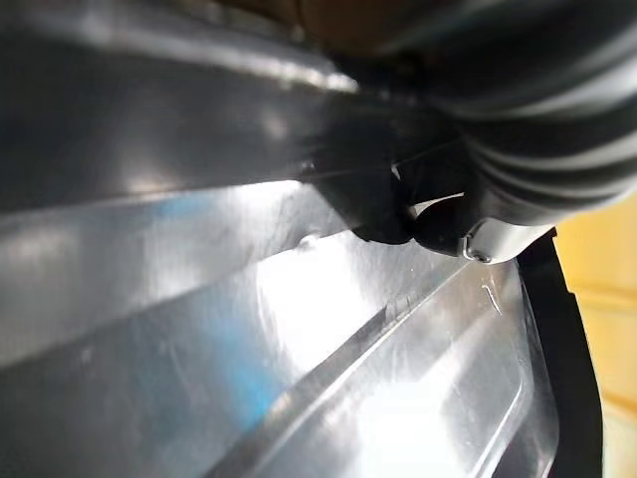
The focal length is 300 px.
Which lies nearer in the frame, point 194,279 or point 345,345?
point 194,279

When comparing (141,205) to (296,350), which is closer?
(141,205)

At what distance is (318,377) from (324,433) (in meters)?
0.02

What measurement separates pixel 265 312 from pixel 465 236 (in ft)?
0.21

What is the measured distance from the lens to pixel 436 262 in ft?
0.45

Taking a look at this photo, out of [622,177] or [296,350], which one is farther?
[296,350]

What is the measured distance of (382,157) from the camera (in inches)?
3.75

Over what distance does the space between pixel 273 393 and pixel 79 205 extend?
0.205 ft

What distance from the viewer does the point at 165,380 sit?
6.6cm

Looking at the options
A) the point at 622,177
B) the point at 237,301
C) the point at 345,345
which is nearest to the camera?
the point at 622,177

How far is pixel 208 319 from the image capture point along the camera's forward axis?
0.07 m

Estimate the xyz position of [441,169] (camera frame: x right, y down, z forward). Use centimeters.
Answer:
(3.8, -2.6, 10.1)

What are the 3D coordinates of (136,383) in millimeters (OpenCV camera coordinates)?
(-40, 28, 62)

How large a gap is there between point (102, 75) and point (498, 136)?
0.07 metres

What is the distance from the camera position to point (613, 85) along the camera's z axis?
43 millimetres

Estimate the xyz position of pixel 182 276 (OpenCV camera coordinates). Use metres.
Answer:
(-0.033, 0.006, 0.069)

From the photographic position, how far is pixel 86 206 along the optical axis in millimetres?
60

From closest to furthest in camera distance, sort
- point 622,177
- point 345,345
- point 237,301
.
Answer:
1. point 622,177
2. point 237,301
3. point 345,345

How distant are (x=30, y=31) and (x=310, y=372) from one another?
8.7cm

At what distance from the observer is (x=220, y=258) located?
75 mm

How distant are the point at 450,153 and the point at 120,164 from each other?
8.8 centimetres

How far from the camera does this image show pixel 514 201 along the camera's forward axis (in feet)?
0.24

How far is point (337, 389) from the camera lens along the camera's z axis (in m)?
0.10
